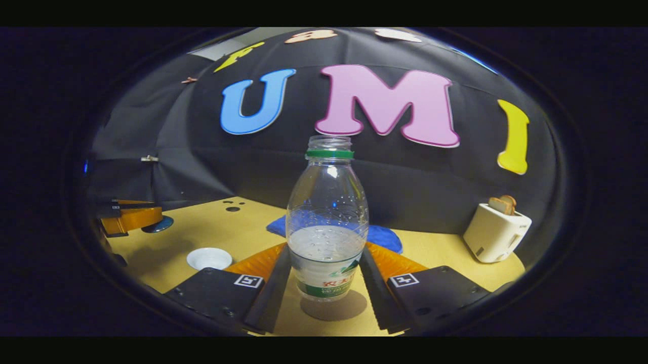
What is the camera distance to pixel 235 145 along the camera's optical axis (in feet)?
2.008

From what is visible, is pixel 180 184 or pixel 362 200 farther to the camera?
pixel 180 184

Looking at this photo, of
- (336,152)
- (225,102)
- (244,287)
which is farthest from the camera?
(225,102)

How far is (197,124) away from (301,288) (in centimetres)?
83.1

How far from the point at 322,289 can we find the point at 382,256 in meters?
0.060

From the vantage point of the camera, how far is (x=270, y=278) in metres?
0.086

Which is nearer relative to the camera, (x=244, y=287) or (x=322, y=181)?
(x=244, y=287)

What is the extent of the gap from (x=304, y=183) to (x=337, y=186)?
0.023 m

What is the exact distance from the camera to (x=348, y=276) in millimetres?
124

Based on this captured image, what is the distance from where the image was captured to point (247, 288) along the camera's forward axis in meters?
0.066

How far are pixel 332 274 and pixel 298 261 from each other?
0.094 feet

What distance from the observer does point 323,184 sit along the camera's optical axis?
107mm

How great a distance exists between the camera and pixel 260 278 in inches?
3.11

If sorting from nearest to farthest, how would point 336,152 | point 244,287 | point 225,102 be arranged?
point 244,287, point 336,152, point 225,102

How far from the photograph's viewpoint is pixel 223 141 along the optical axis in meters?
0.594

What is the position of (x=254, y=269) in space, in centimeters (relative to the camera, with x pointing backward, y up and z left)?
(-9.5, -5.4, 4.4)

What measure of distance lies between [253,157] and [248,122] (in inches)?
6.85

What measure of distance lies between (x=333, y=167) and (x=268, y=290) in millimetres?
95

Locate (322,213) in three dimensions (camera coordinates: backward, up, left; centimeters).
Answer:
(-10.6, -1.1, -0.2)

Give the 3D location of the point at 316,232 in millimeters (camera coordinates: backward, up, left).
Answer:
(-108, -26, 3)

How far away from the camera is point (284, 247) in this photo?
0.136 m

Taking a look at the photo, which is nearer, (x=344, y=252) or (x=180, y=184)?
(x=344, y=252)

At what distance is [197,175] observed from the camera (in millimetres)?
615
